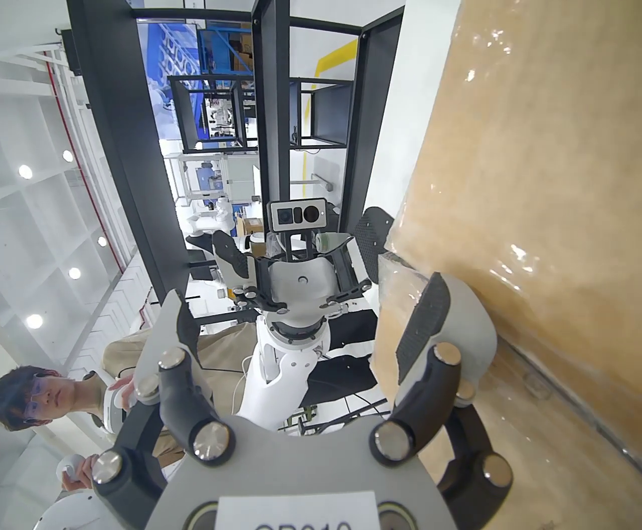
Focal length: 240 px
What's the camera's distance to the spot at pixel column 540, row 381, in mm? 87 millimeters
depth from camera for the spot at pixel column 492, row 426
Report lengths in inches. 4.3 inches
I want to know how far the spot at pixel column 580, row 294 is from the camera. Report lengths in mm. 72 millimeters
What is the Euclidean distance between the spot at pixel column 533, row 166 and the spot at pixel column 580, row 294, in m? 0.044 meters
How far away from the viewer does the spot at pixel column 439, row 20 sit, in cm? 27.2 centimeters
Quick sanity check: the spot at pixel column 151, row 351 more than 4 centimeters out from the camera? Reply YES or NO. YES
